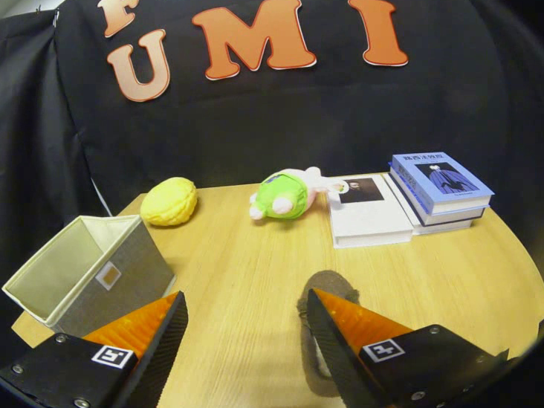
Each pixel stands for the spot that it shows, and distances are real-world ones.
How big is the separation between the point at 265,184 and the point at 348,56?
0.53 m

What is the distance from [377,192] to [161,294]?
52.0 cm

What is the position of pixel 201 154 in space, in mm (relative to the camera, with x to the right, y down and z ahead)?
(-259, -212, 860)

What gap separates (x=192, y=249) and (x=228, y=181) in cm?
45.7

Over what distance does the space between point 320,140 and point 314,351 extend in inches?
27.17

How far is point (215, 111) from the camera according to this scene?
2.492 ft

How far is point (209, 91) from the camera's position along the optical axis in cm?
71.7

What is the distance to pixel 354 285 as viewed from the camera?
0.36 meters

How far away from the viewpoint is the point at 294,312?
33.9cm

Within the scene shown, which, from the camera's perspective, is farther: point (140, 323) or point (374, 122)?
point (374, 122)

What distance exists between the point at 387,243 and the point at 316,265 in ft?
0.49

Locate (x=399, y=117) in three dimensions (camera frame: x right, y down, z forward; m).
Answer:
(0.427, -0.314, 0.676)

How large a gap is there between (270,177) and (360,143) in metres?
0.40

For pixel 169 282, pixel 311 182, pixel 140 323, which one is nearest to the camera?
pixel 140 323

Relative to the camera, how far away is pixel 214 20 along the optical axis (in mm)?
556

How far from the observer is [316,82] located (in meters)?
0.66

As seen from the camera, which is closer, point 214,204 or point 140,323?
point 140,323

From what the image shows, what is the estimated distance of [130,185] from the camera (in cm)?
100.5

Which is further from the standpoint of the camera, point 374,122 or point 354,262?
point 374,122

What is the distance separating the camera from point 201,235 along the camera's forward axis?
545 millimetres

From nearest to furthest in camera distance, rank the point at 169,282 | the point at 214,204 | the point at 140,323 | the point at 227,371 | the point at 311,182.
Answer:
the point at 140,323
the point at 227,371
the point at 169,282
the point at 311,182
the point at 214,204

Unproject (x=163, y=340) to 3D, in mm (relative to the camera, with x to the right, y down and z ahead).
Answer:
(-47, 72, 86)

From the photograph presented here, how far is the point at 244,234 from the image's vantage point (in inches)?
20.92
